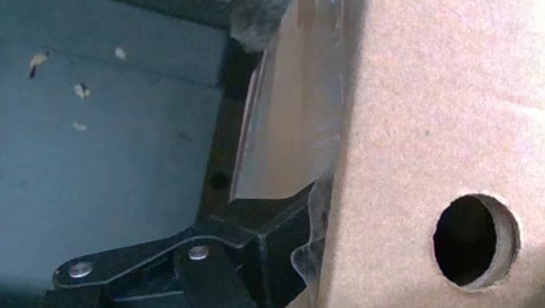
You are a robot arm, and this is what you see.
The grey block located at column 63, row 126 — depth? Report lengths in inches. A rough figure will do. The distance between the lens and the grey block located at column 63, row 126 is 17 inches.
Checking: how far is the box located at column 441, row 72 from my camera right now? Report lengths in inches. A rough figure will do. The distance from the camera to the box located at column 441, row 72 is 4 inches.
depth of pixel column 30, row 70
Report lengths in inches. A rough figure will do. Pixel column 30, row 70 sits 17 inches from the camera.
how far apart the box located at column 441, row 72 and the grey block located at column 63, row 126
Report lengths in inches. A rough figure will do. The distance of the box located at column 441, row 72 from the grey block located at column 63, row 126 is about 14 inches.
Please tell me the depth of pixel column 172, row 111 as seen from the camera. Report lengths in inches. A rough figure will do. Relative to the camera, pixel column 172, row 111 sits at a depth of 17 inches.
